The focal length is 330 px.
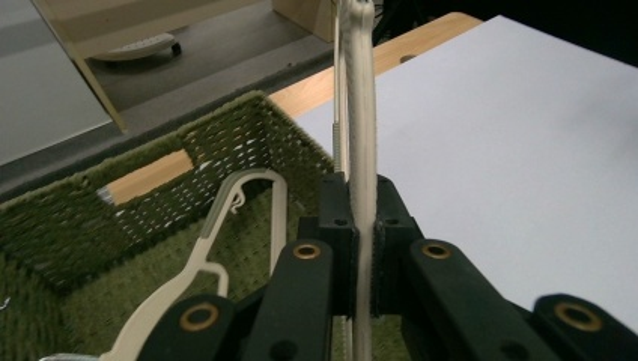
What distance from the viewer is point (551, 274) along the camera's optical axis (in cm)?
32.0

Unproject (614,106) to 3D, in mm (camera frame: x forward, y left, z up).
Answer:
(486, -447, 111)

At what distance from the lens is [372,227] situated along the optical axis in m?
0.082

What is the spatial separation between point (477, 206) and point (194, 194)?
1.040ft

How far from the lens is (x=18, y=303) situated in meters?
0.243

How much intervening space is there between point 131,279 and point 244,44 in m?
1.671

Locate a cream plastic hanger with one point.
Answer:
[361,113]

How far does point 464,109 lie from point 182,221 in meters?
0.418

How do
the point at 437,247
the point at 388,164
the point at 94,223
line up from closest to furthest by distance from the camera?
1. the point at 437,247
2. the point at 94,223
3. the point at 388,164

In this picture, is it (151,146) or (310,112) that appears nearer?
(151,146)

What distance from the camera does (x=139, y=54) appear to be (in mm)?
1554

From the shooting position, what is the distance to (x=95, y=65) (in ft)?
5.339

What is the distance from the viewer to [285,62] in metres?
1.634

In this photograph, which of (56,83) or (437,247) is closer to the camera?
(437,247)

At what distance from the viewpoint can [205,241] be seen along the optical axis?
0.943 ft

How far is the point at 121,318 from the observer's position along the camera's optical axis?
29.6cm

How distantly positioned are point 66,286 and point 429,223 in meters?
0.374

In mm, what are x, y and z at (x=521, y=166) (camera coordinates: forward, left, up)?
(412, -259, 17)
